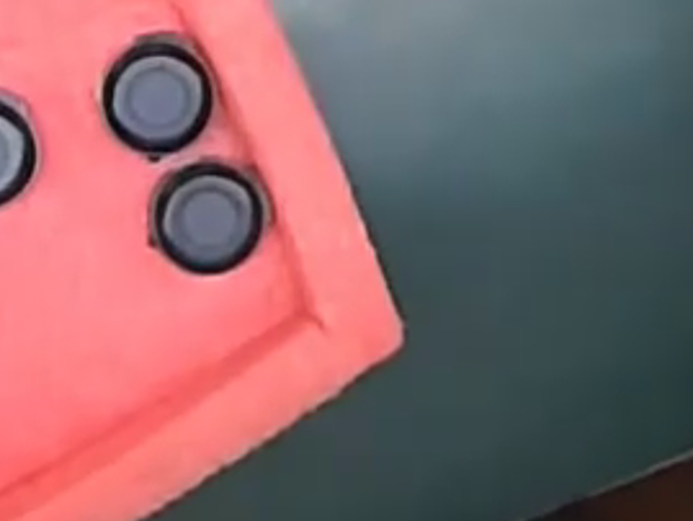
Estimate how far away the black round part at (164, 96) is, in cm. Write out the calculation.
Edge pixels: (157, 35), (157, 158)
Actual span ≈ 3.2 cm
Span in the image = 158 - 35 = 123 px
Focal length ≈ 1530 px
Depth = focal length × actual span / span in the image = 1530 × 3.2 / 123 = 39.8 cm
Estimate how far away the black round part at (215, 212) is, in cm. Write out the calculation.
Edge pixels: (149, 219), (267, 219)
Actual span ≈ 3.1 cm
Span in the image = 267 - 149 = 118 px
Depth = focal length × actual span / span in the image = 1530 × 3.1 / 118 = 40.2 cm
